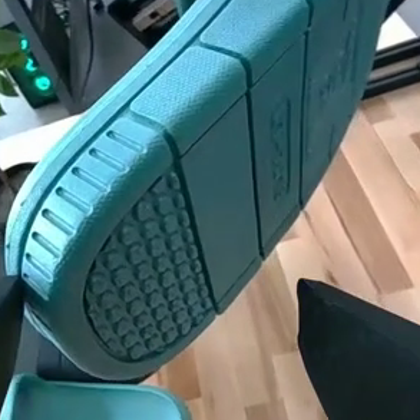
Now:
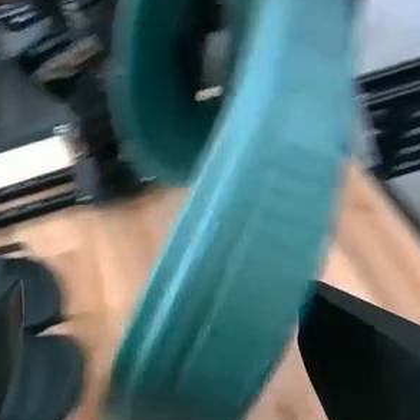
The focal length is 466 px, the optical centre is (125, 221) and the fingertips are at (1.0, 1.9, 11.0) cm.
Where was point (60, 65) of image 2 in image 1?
[157, 10]
